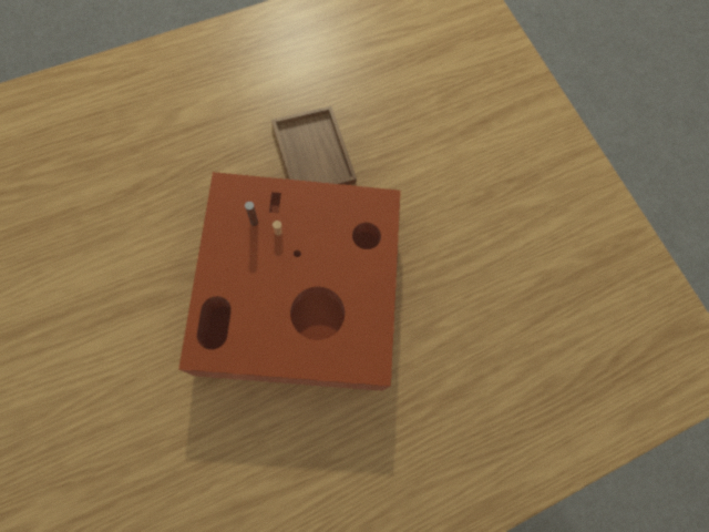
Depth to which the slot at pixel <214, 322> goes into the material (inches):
1.7 inches
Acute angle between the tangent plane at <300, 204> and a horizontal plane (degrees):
0 degrees
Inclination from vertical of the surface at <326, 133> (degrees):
90 degrees
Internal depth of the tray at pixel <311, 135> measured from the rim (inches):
0.3 inches
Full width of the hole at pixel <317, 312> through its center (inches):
1.9 inches
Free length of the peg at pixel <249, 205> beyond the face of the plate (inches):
1.5 inches
